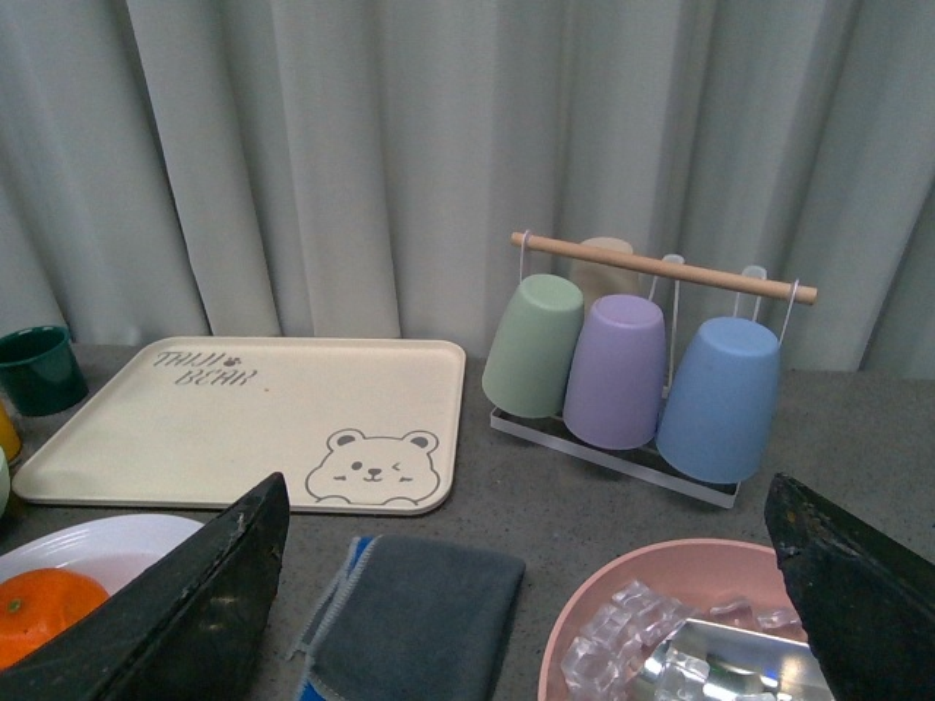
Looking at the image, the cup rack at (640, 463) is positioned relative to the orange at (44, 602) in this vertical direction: up.
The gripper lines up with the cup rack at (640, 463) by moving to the right.
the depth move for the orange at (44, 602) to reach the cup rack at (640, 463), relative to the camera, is farther
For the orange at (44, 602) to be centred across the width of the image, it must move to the right.
